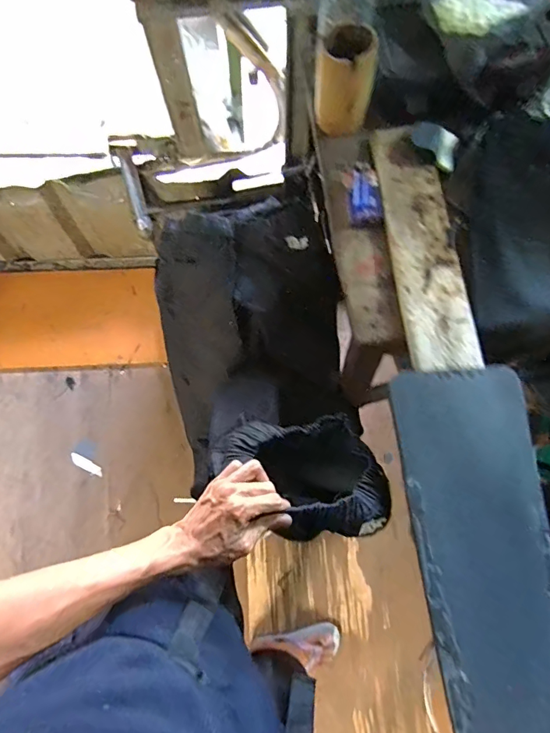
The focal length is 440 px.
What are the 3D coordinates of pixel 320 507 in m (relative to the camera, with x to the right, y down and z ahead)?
(0.055, 0.171, 0.528)

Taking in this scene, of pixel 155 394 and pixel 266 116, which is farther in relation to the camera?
pixel 155 394

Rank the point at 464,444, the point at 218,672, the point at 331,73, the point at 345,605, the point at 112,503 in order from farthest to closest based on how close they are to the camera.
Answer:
the point at 112,503 → the point at 345,605 → the point at 331,73 → the point at 464,444 → the point at 218,672

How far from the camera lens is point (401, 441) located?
0.594 meters

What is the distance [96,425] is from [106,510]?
28.7 cm

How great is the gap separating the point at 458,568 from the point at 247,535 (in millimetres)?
275

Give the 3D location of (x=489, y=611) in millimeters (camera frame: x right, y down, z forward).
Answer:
(256, 292, 520)

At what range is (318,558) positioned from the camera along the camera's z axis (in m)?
1.322

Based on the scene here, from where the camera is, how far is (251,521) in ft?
1.632

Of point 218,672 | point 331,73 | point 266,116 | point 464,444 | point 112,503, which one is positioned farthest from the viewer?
point 112,503

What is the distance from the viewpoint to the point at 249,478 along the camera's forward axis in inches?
20.41

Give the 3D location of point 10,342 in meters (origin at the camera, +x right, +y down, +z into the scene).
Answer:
(-0.937, -0.084, 1.545)

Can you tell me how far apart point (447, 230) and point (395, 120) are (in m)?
0.236

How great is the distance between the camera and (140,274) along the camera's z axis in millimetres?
1555

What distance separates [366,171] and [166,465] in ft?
3.744

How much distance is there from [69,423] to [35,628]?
125.6 centimetres

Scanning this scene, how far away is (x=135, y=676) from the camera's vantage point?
36.2 cm

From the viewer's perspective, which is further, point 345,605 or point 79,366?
point 79,366

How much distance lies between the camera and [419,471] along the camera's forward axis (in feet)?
1.953

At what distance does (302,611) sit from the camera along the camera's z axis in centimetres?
129.1

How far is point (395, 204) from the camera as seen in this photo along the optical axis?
69.6cm

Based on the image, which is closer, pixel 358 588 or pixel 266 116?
pixel 266 116

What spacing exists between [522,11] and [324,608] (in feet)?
4.686
